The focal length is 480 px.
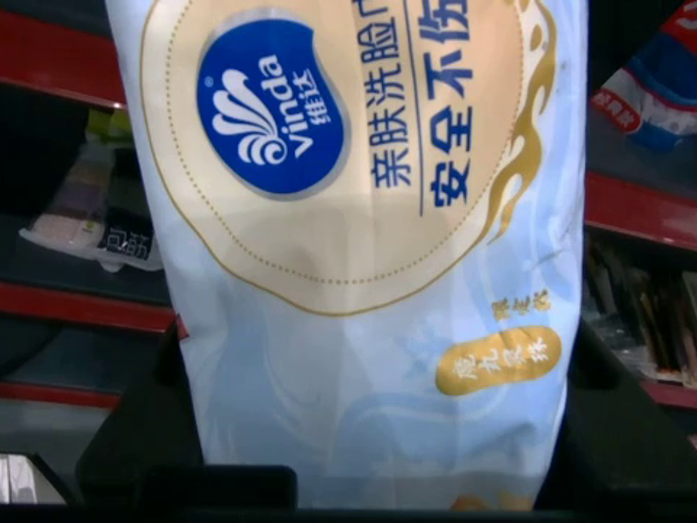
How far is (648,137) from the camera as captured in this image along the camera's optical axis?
1.380 ft

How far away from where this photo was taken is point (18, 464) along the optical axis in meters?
0.75

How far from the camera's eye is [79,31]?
274mm

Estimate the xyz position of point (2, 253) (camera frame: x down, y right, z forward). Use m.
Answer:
(-0.010, -0.453, 0.602)

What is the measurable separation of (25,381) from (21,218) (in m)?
0.45

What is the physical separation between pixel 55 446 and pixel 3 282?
1.691ft

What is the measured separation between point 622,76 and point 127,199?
57.3 centimetres

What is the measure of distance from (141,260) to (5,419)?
615 mm

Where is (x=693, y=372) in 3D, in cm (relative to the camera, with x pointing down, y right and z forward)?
(20.4, 63.2, 90.2)

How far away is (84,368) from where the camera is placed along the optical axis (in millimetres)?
943

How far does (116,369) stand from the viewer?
0.96 m

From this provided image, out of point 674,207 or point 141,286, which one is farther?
point 141,286

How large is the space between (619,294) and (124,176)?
86.6cm

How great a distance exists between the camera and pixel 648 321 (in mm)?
929

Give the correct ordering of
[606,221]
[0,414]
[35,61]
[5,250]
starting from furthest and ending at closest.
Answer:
[0,414], [5,250], [606,221], [35,61]

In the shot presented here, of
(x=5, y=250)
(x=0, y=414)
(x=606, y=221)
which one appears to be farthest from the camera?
(x=0, y=414)

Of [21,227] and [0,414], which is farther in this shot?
[0,414]

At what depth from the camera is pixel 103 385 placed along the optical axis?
942 millimetres

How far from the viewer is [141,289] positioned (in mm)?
636

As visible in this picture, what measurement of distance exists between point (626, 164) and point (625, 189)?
0.02 m

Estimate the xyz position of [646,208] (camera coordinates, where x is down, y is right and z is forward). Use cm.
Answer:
(-4.5, 25.1, 41.3)

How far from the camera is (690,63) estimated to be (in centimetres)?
36.6

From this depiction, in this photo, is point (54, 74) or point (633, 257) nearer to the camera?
point (54, 74)
